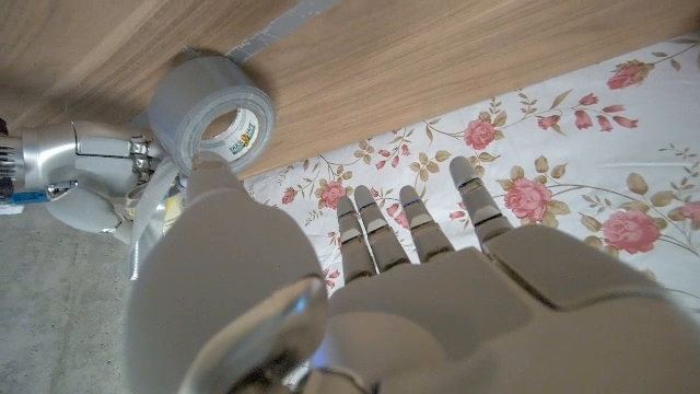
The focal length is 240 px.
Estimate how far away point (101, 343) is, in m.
0.627
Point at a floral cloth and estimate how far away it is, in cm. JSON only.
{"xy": [580, 146], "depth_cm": 34.1}
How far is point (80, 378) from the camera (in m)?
0.590
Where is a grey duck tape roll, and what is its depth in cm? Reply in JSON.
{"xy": [208, 89], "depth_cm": 25.3}
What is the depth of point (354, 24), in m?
0.261
